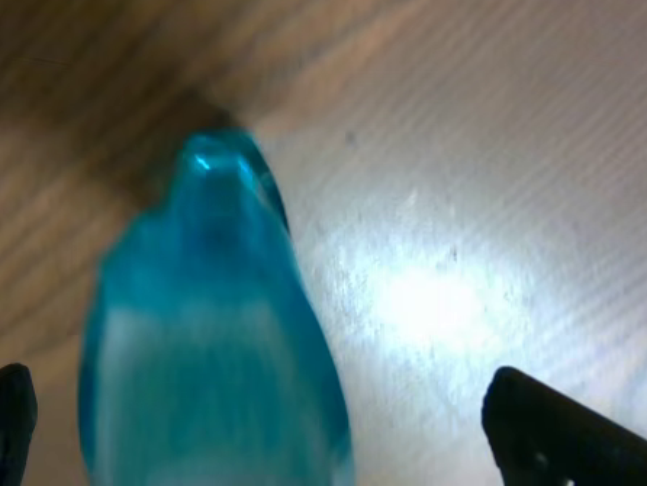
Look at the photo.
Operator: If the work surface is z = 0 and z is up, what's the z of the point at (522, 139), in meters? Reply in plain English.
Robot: It's 0.000 m up.
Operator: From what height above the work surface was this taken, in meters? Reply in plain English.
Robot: The camera is at 0.181 m.
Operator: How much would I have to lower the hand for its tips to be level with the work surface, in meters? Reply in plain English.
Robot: The tips are 0.100 m up.
